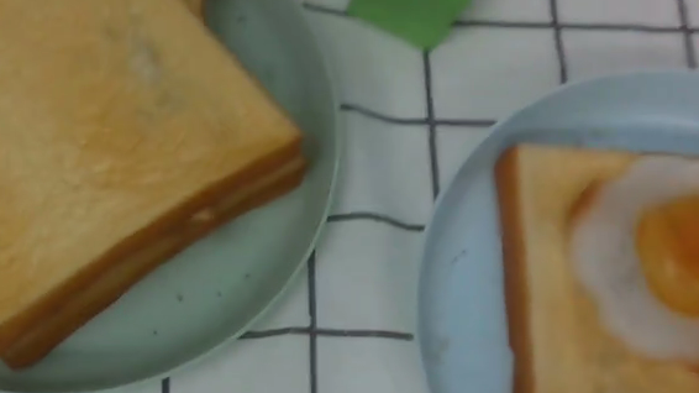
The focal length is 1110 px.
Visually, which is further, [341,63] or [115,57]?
[341,63]

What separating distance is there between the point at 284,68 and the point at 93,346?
4.58 inches

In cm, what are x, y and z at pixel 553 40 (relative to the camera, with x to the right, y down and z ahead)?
(7.3, -5.6, 42.6)

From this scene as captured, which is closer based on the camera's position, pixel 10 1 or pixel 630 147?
pixel 10 1

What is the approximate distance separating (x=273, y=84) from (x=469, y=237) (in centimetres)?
8.4

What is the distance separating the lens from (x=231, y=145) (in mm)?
324

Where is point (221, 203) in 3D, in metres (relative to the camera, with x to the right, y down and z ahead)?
(-0.039, 0.002, 0.340)

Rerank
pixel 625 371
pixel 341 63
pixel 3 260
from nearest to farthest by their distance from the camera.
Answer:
pixel 3 260 < pixel 625 371 < pixel 341 63

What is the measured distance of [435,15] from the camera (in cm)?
39.3

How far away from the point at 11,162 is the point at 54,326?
0.052m

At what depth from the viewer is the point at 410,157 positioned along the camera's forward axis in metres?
0.395

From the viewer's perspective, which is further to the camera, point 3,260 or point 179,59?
point 179,59

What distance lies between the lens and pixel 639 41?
43.3 cm

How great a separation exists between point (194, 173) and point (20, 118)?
0.053 m

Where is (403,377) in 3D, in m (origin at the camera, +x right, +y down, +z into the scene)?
(0.017, 0.058, 0.358)

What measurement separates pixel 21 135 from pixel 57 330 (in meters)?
0.060

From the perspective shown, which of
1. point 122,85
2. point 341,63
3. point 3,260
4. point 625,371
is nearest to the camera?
point 3,260

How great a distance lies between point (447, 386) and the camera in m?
0.360

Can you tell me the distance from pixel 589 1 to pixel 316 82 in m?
0.118

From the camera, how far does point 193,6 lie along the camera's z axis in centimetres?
35.9

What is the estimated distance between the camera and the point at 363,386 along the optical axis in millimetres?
355

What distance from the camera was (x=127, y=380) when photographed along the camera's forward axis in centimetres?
32.6

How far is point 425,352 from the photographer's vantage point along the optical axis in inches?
13.88
